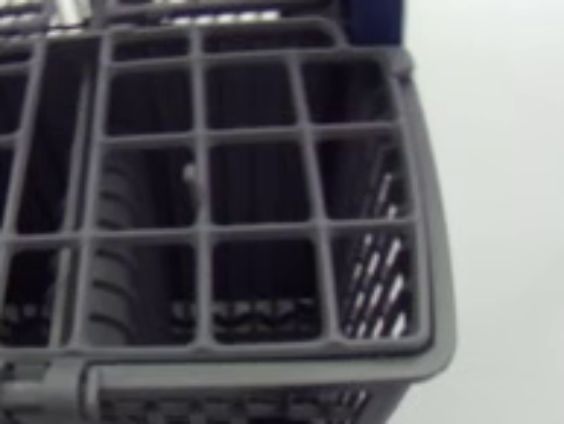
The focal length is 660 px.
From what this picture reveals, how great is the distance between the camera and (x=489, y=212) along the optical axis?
0.257m

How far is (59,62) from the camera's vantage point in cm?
13.4

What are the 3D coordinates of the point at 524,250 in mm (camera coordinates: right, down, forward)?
(95, 13, 246)

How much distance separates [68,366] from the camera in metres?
0.089

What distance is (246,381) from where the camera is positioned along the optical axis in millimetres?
92

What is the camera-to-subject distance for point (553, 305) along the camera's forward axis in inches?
9.16

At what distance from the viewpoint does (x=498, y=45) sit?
0.321m

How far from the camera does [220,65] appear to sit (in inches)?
5.31

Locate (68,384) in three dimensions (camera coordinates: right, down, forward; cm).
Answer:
(-3.0, 2.4, 8.8)

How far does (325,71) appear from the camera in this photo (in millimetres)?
140

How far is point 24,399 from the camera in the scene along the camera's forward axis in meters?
0.086

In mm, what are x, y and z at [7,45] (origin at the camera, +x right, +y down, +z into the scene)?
(-58, -37, 132)
